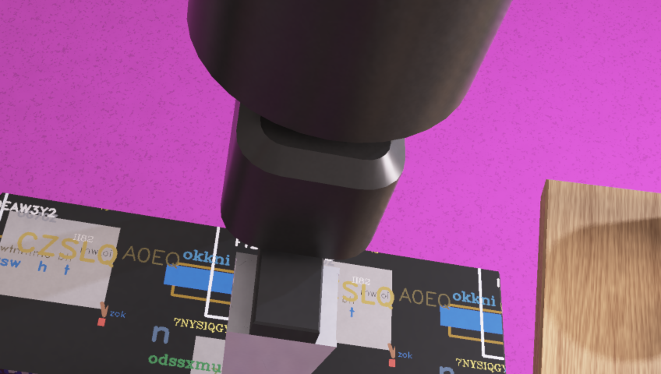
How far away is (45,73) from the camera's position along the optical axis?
1799 millimetres

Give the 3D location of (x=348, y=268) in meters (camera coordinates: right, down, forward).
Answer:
(0.006, 0.028, 0.311)

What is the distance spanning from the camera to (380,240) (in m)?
1.567

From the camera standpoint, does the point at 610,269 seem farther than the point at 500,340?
Yes

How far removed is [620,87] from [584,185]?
109.7 cm

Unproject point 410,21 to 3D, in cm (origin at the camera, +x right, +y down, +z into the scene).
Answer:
(1.4, -2.9, 15.8)

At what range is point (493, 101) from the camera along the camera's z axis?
5.707ft

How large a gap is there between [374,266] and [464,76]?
141mm

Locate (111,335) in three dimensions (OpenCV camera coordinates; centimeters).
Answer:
(-6.7, 4.5, 28.0)

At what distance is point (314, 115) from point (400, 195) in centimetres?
144.9

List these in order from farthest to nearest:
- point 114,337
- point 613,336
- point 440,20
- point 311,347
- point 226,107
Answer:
point 226,107
point 613,336
point 114,337
point 311,347
point 440,20

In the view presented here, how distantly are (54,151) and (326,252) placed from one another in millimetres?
1572

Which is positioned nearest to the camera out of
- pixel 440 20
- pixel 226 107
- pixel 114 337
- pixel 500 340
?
pixel 440 20

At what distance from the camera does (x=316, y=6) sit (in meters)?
0.157

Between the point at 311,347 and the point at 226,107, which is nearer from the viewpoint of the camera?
the point at 311,347

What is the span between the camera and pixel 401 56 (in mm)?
165

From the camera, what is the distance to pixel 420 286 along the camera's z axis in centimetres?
31.3

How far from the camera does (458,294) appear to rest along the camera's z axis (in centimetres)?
31.5

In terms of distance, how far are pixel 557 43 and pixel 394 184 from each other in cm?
171.5

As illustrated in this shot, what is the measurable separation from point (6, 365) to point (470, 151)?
145.3 centimetres

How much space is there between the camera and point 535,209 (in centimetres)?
159.8

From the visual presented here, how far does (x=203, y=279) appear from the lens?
0.297 metres

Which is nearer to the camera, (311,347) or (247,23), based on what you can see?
(247,23)
